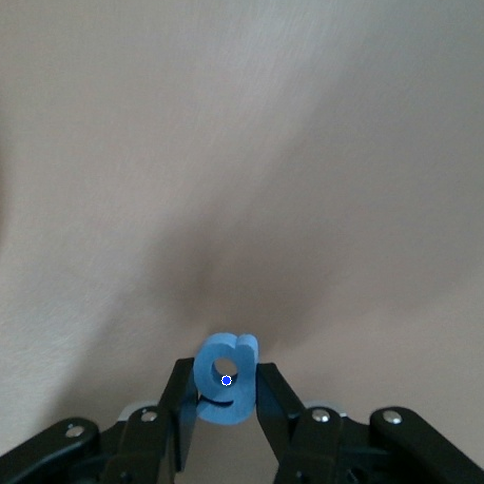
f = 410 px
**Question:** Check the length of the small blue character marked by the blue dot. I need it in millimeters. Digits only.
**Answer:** 34

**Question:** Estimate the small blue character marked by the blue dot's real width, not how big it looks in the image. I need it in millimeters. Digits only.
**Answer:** 23

